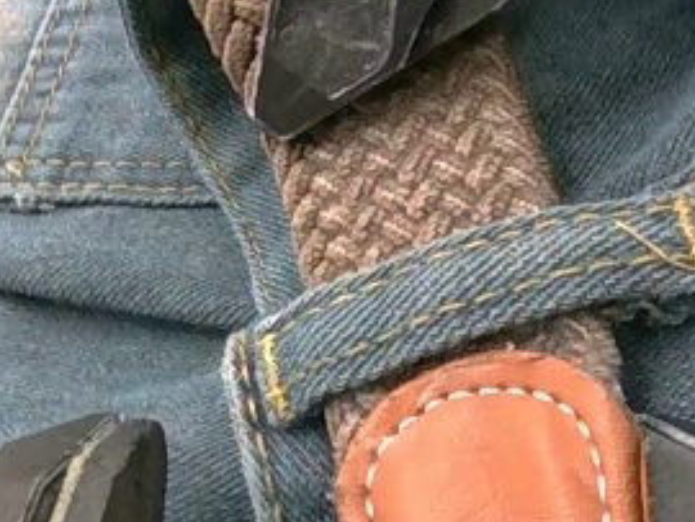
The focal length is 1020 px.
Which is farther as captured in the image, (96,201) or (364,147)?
(96,201)

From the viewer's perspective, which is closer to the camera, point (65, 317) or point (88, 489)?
point (88, 489)

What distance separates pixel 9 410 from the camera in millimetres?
140

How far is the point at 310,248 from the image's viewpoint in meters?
0.120

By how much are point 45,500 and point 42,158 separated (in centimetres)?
9.0

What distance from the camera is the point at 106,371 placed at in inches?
5.70

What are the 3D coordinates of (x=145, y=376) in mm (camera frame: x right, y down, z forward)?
(-29, 16, 142)

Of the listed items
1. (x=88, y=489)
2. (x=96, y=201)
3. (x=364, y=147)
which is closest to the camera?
(x=88, y=489)

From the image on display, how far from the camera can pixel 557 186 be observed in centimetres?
12.1

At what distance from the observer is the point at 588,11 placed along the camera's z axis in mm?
134

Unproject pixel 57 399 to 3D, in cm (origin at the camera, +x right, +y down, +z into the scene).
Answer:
(-4.1, 2.0, 14.3)

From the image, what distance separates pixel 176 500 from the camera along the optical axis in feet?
0.407

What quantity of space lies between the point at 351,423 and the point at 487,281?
2.0 centimetres

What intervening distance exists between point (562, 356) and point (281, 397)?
2.9 centimetres

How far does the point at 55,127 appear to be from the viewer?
0.555 ft

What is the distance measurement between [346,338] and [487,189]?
0.079 feet

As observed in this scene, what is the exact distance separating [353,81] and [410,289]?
2.8 centimetres

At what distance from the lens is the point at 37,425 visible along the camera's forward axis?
14.0 centimetres

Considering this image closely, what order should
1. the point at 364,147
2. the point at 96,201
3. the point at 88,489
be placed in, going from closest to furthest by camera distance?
1. the point at 88,489
2. the point at 364,147
3. the point at 96,201

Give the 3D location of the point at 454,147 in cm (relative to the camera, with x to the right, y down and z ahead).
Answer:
(1.2, -1.3, 11.8)

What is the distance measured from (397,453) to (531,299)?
0.020 meters

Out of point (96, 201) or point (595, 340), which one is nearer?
point (595, 340)

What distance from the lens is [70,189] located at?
160 millimetres
